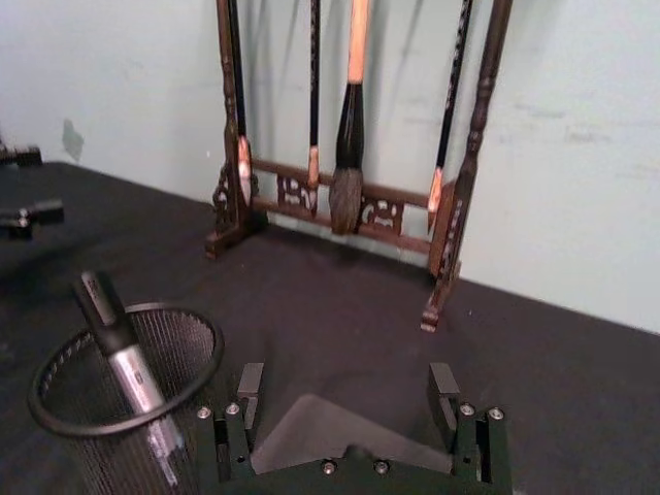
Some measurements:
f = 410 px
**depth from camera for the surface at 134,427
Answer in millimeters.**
~165 mm

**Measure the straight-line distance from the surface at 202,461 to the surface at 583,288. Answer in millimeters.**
~380 mm

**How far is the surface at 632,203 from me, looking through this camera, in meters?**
~0.332 m

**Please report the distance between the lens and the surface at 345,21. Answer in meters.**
~0.385 m

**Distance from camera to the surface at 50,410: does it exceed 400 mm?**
no

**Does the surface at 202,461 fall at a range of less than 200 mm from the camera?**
yes

